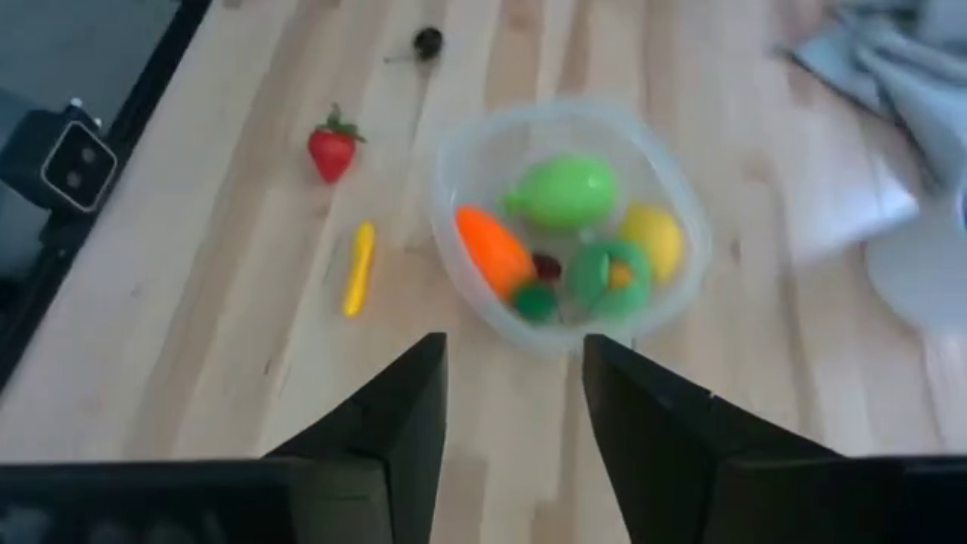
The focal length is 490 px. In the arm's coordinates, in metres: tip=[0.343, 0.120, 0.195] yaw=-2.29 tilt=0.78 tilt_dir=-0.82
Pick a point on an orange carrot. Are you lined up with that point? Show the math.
Orange carrot: pixel (494, 250)
Where the gripper would land if lowered vertically: (462, 437)
Offset right in the picture ~ 0.015 m
Offset up in the picture ~ 0.106 m
Picture right, in the arm's axes = (cos(yaw), sin(yaw)) = (cos(-2.29), sin(-2.29)) = (-0.659, -0.752)
Picture up, in the arm's axes = (-sin(yaw), cos(yaw)) = (0.752, -0.659)
Move = offset right * picture right + offset up * picture up = 0.015 * (-0.659, -0.752) + 0.106 * (0.752, -0.659) = (0.070, -0.081) m
Target = tip + move = (0.343, 0.120) + (0.070, -0.081) = (0.413, 0.039) m
Length of the move = sqrt(0.070**2 + (-0.081)**2) = 0.107 m
Lined up (within 0.02 m)? 0.107 >= 0.02, so no
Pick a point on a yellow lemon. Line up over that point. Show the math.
Yellow lemon: pixel (653, 239)
Where the gripper would land if lowered vertically: (462, 437)
Offset right in the picture ~ 0.120 m
Offset up in the picture ~ 0.122 m
Picture right, in the arm's axes = (cos(yaw), sin(yaw)) = (cos(-2.29), sin(-2.29)) = (-0.659, -0.752)
Picture up, in the arm's axes = (-sin(yaw), cos(yaw)) = (0.752, -0.659)
Move = offset right * picture right + offset up * picture up = 0.120 * (-0.659, -0.752) + 0.122 * (0.752, -0.659) = (0.013, -0.171) m
Target = tip + move = (0.343, 0.120) + (0.013, -0.171) = (0.356, -0.051) m
Length of the move = sqrt(0.013**2 + (-0.171)**2) = 0.171 m
Lined up before moving (within 0.02 m)? 0.171 >= 0.02, so no
